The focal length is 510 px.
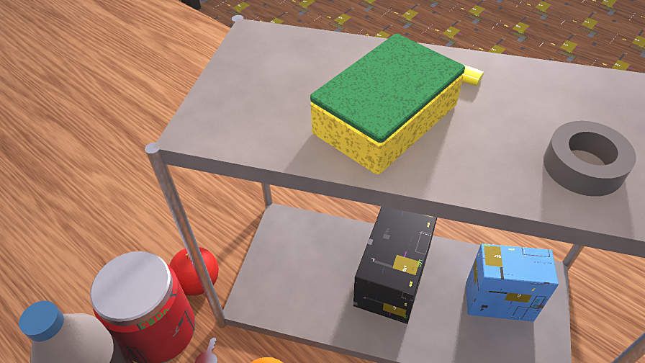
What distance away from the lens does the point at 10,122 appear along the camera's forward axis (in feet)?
2.849

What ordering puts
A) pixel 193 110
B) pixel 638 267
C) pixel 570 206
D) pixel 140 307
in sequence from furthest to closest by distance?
pixel 638 267, pixel 140 307, pixel 193 110, pixel 570 206

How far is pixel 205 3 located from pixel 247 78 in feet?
6.875

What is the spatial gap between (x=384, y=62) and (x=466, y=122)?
3.15 inches

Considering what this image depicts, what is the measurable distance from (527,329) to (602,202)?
0.977ft

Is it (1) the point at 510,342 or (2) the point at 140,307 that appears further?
(1) the point at 510,342

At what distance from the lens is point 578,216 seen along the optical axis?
34.1 cm

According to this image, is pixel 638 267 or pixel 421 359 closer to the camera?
pixel 421 359

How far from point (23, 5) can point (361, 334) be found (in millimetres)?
1018

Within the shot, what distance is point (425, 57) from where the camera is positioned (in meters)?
0.391

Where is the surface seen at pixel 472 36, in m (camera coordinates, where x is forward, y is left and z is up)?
(2.139, -0.623, 0.603)

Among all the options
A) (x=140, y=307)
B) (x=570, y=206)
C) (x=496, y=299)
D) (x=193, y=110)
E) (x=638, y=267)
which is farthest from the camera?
(x=638, y=267)

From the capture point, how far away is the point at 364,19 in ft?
7.343

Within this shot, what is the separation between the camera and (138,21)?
1.055 meters

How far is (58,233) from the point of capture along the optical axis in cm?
71.9

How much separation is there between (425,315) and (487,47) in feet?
5.664

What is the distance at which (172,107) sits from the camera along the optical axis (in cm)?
88.2

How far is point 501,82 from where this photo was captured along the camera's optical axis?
1.411 feet

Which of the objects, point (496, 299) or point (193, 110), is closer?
point (193, 110)

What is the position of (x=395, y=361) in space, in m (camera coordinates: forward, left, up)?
(0.576, -0.082, -0.202)

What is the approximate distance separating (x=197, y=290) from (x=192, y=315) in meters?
0.030

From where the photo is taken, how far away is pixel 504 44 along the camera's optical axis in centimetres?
209.8

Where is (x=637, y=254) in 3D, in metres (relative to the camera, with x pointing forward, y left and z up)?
(0.338, -0.207, -0.048)
